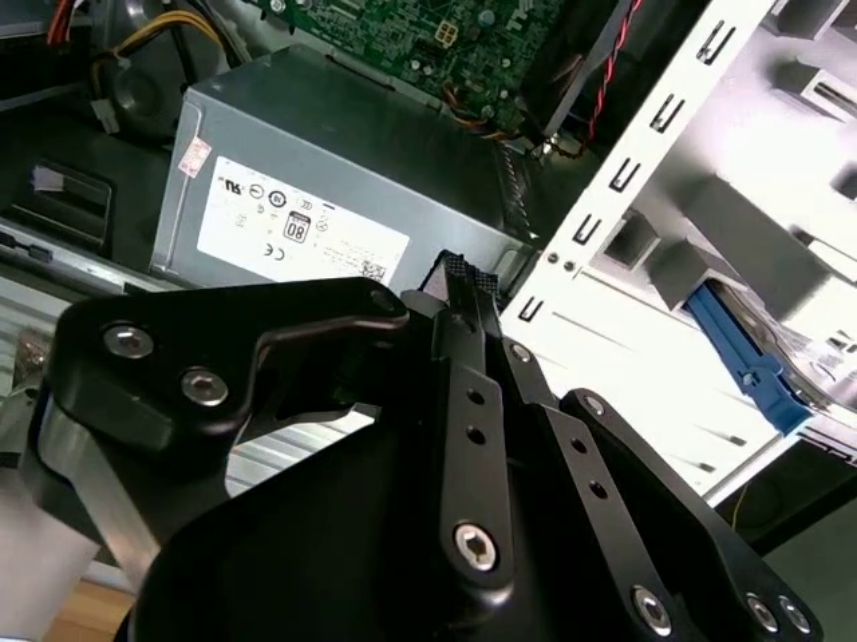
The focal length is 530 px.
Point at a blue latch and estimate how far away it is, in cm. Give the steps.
Location: (757, 371)
Edge pixels: (730, 373), (759, 349)
Apparent size = √((759 - 730)² + (373 - 349)²) = 38 px
Physical size ≈ 1.9 cm
Distance from the camera = focal length · physical size / apparent size = 530 · 1.9 / 38 = 26.5 cm
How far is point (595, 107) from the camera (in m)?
0.173
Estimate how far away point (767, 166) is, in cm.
33.2
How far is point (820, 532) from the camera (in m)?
1.697
